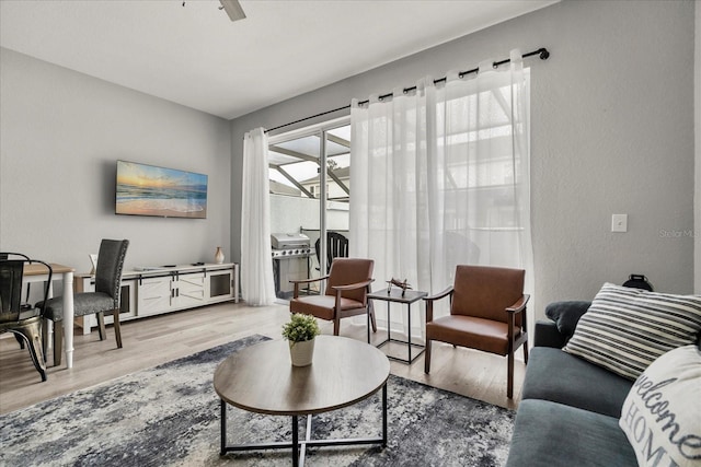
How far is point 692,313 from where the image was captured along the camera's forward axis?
1330 millimetres

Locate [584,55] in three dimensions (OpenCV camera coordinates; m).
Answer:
(1.72, -1.31, 2.42)

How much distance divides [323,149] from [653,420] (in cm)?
390

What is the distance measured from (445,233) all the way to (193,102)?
12.7 ft

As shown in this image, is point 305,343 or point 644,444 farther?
point 305,343

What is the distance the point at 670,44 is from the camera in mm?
2119

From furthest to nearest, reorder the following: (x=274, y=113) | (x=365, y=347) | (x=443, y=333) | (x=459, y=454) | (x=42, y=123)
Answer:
(x=274, y=113) > (x=42, y=123) > (x=443, y=333) > (x=365, y=347) > (x=459, y=454)

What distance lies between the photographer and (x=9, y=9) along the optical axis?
8.64ft

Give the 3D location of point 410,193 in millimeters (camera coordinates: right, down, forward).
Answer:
(578, -392, 3182)

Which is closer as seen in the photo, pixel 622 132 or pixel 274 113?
pixel 622 132

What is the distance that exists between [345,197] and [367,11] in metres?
1.98

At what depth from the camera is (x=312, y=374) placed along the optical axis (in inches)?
58.5

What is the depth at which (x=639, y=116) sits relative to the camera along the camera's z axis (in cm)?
221

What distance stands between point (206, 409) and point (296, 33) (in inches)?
119

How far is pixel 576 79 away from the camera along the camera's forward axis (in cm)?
244

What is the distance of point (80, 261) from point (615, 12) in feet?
17.8

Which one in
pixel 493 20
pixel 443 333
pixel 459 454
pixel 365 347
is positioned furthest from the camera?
pixel 493 20

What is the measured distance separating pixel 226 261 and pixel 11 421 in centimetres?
347

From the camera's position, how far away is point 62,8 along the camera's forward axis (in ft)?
8.57

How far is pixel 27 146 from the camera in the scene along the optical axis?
3328 millimetres

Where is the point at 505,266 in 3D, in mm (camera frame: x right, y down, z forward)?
(1259, 267, 2668)

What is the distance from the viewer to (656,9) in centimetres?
217

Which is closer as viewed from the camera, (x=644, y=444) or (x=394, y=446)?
(x=644, y=444)
